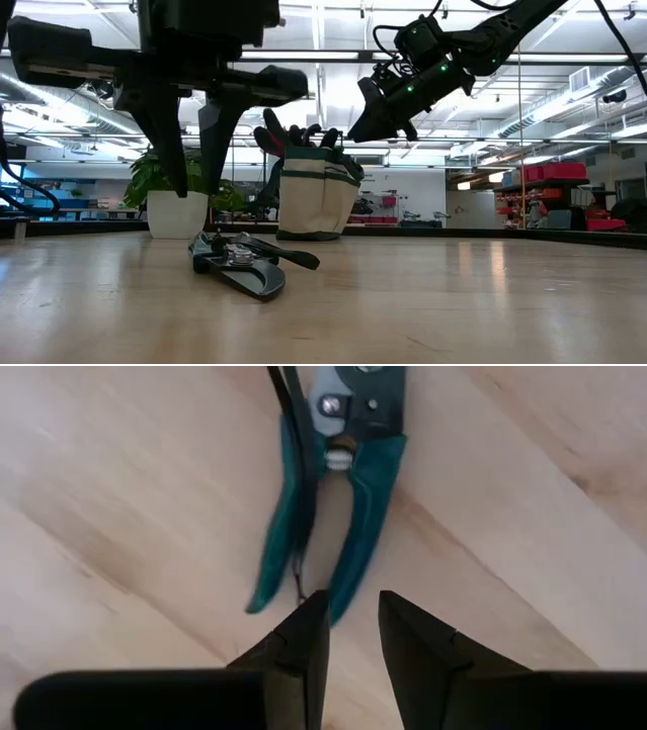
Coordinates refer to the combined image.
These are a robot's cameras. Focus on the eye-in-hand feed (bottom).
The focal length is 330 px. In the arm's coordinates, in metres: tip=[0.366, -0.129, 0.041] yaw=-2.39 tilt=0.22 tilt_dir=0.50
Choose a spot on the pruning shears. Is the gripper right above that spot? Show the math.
Pruning shears: pixel (370, 501)
Going straight down, the gripper lands at: (368, 568)
Error right in the picture ≈ 0.001 m
Error up in the picture ≈ 0.030 m
Picture right, in the arm's axes = (cos(yaw), sin(yaw)) = (cos(-2.39), sin(-2.39)) = (-0.731, -0.683)
Picture up, in the arm's axes = (-sin(yaw), cos(yaw)) = (0.683, -0.731)
Move = error right * picture right + error up * picture up = 0.001 * (-0.731, -0.683) + 0.030 * (0.683, -0.731) = (0.020, -0.023) m
Goal = tip + move = (0.366, -0.129) + (0.020, -0.023) = (0.386, -0.152) m
Length of the move = sqrt(0.020^2 + (-0.023)^2) = 0.030 m
Lined up (within 0.02 m)? 0.030 >= 0.02, so no
